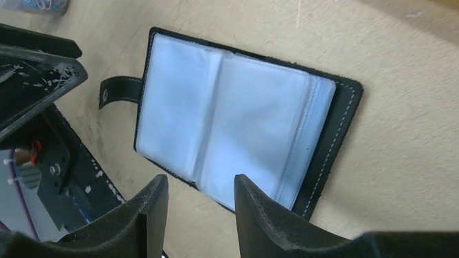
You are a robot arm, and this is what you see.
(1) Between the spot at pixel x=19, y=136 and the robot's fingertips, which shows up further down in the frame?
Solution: The robot's fingertips are further down in the frame.
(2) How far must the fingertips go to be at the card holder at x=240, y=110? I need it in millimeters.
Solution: Distance is 58mm.
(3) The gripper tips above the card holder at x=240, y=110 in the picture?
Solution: No.
